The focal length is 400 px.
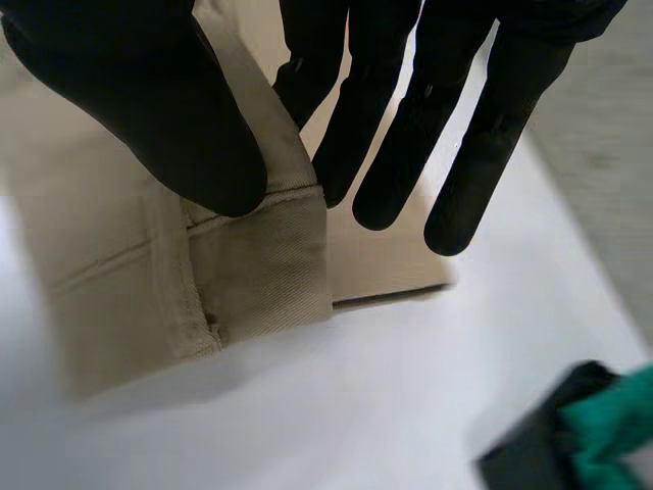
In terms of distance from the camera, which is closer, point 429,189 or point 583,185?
point 429,189

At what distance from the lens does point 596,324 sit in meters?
0.501

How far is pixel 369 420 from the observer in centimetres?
28.8

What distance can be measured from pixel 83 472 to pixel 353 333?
18.2 centimetres

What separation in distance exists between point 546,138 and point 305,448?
60.6cm

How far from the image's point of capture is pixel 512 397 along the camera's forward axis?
356 millimetres

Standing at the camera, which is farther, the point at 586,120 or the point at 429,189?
the point at 586,120

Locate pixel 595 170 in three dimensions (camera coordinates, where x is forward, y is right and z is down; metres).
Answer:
(0.597, 0.408, -0.106)

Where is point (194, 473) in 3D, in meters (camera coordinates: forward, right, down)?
(0.234, -0.075, 0.136)

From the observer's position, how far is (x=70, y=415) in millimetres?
216

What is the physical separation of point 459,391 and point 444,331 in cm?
5.0

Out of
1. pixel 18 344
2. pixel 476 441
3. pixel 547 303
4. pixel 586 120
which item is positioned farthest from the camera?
pixel 586 120

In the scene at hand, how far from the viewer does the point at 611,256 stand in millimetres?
596

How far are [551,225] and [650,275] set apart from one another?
0.169m

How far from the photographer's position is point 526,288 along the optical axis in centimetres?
42.7

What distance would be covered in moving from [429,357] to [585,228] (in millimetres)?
448

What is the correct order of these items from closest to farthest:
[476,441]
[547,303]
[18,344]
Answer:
[18,344] → [476,441] → [547,303]

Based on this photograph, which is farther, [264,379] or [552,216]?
[552,216]

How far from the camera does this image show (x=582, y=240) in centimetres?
60.4

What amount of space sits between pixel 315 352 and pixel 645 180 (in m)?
0.557

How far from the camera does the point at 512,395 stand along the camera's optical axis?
35.7 cm

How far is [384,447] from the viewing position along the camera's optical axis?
288mm

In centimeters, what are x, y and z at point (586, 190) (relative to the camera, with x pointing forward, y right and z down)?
(60.9, 40.2, -7.8)
